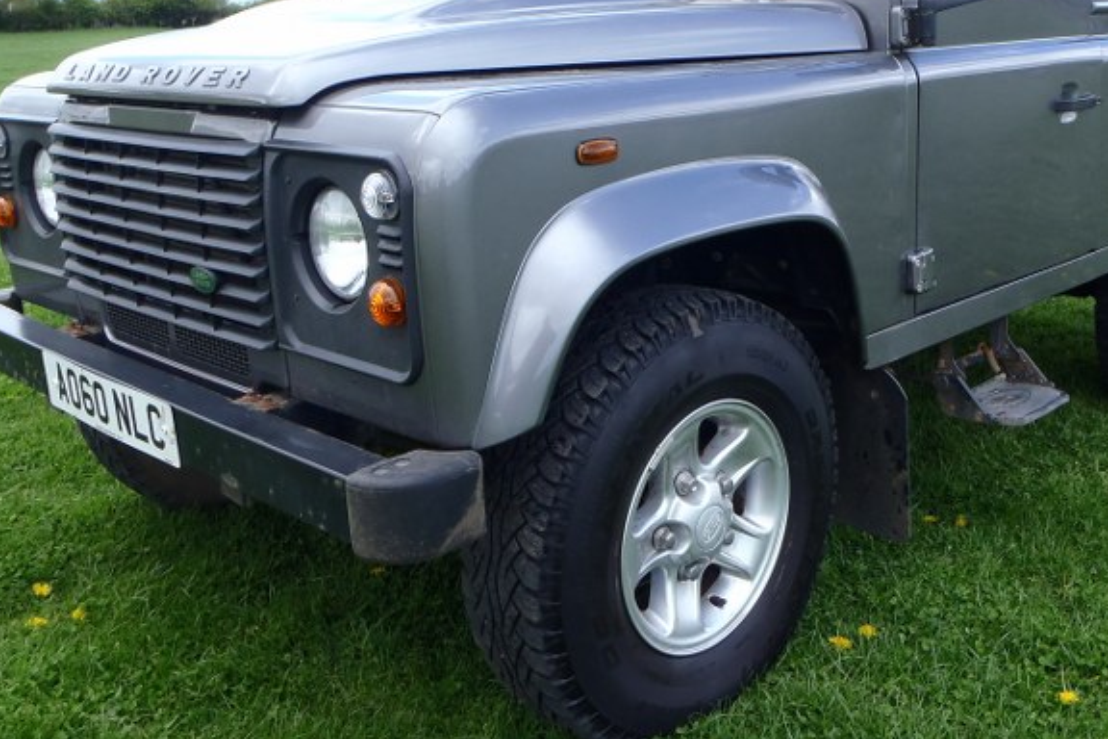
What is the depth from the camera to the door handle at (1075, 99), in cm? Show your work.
Edges: (1051, 102), (1099, 102)
Physical size across the view ≈ 11.4 cm
Size in pixels = 1099 - 1051 = 48 px
Focal length ≈ 1240 px
Depth = focal length * physical size / size in pixels = 1240 * 11.4 / 48 = 294.5 cm
